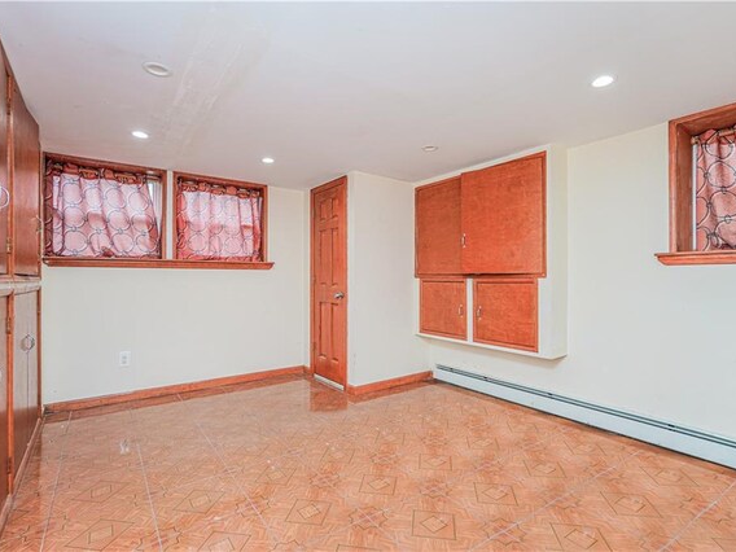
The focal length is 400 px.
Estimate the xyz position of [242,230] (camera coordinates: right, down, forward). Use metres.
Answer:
(-1.38, -0.51, 4.39)

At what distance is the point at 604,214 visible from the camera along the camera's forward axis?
3027mm

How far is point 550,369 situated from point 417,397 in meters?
1.22

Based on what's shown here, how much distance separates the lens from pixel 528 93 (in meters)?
2.27

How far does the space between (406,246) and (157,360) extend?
2771 mm

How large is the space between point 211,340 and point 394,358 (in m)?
1.94

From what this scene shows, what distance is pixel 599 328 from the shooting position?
3060 mm

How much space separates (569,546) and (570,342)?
5.95ft

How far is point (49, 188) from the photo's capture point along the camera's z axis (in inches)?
133

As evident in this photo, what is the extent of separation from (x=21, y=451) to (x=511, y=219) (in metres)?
3.65

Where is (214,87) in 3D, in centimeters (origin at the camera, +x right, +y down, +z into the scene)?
(-85, -105, 221)

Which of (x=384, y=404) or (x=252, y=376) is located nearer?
(x=384, y=404)

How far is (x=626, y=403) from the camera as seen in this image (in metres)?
2.90

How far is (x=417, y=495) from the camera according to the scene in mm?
2101

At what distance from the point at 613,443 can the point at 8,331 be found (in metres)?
3.62

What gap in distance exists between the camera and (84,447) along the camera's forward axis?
267 cm

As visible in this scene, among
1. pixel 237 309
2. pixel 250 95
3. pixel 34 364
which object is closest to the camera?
pixel 250 95

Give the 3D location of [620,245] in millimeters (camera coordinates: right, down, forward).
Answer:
(1867, -225, 2939)

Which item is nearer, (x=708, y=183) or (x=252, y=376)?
(x=708, y=183)

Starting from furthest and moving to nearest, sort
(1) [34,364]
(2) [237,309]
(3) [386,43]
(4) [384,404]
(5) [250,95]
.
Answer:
(2) [237,309] → (4) [384,404] → (1) [34,364] → (5) [250,95] → (3) [386,43]

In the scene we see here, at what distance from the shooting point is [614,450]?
264 cm

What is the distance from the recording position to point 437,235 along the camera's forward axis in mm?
4142

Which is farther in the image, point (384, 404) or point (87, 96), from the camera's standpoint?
point (384, 404)
